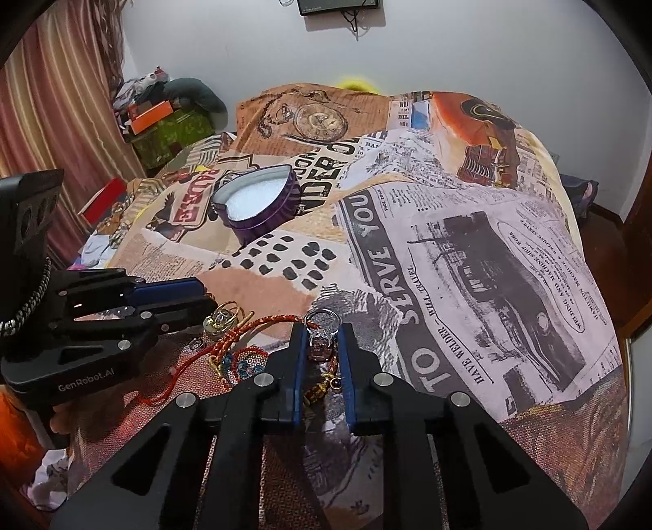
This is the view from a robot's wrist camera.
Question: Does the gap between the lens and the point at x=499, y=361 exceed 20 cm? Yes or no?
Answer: no

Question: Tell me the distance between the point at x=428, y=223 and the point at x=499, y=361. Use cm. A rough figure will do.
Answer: Close to 13 cm.

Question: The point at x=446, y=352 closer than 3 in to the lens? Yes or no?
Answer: no

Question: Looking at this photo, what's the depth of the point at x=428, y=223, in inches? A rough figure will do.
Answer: Maybe 8 in.

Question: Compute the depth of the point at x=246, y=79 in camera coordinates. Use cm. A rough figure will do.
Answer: I'd estimate 119 cm.

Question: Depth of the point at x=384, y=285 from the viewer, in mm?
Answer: It's about 156 mm away.

